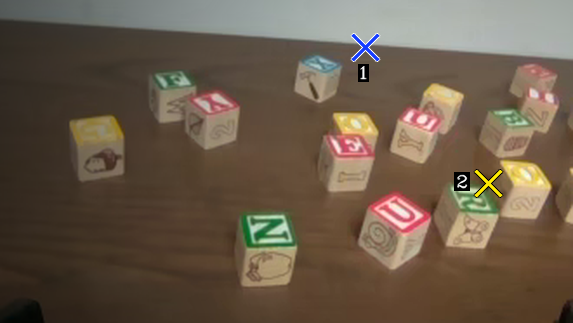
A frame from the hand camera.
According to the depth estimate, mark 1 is 63.5 cm from the camera.
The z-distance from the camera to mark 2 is 44.2 cm.
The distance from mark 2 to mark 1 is 25.2 cm.
